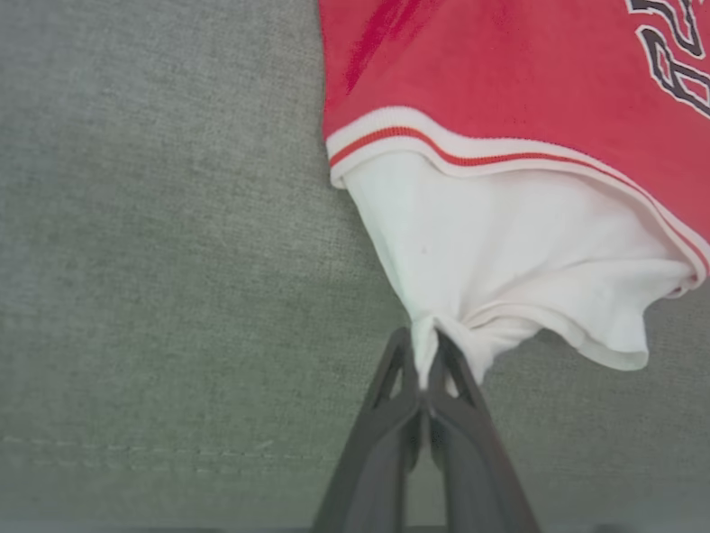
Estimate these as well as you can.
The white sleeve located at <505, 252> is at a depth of 136 millimetres.
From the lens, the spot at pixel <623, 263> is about 142 millimetres away.
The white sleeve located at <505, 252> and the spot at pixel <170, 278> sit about 103 millimetres from each other.
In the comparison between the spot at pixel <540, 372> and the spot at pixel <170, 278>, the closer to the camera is the spot at pixel <170, 278>.
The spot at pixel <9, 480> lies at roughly 136 millimetres from the camera.
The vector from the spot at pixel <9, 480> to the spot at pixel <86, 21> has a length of 135 millimetres.
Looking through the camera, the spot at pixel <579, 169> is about 147 millimetres away.
